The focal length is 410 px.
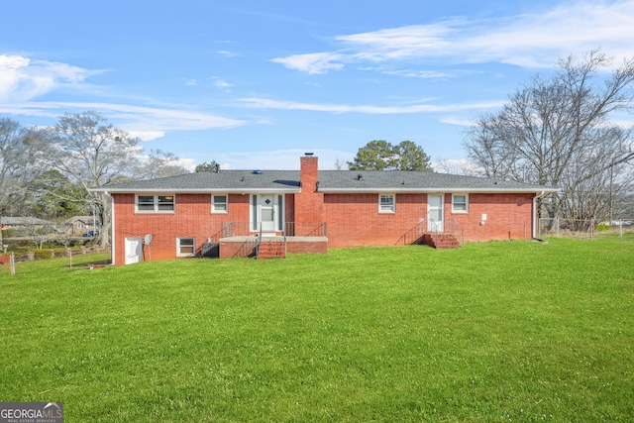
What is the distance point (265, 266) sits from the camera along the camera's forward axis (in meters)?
14.2

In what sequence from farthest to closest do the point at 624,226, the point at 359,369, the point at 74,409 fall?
the point at 624,226 → the point at 359,369 → the point at 74,409

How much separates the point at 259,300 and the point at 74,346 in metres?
3.71

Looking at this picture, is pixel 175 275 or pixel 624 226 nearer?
pixel 175 275

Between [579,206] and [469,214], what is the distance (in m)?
18.6

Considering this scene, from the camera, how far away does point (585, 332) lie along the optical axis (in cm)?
667

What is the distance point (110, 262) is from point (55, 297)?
12890 mm

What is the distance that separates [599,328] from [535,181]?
31.7 m

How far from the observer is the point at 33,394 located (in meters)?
4.87

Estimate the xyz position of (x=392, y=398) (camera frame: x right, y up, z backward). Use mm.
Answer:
(853, -2108, -4664)

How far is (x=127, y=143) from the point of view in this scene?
131 ft

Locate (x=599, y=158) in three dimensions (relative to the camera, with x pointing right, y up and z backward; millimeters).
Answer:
(22056, 4172, -32312)

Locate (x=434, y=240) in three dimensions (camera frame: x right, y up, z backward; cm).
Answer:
(528, -129, -1862)

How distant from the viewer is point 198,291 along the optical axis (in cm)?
1039

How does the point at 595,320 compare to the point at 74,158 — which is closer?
the point at 595,320

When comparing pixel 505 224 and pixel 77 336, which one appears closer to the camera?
pixel 77 336

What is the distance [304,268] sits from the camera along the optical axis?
1348 centimetres

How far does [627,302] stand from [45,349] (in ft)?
35.5

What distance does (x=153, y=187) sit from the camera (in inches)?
757

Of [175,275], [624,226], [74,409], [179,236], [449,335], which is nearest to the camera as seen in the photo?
[74,409]

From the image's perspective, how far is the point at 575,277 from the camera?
11109 mm

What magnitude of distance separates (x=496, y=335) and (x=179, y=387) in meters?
4.81

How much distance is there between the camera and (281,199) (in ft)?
65.6
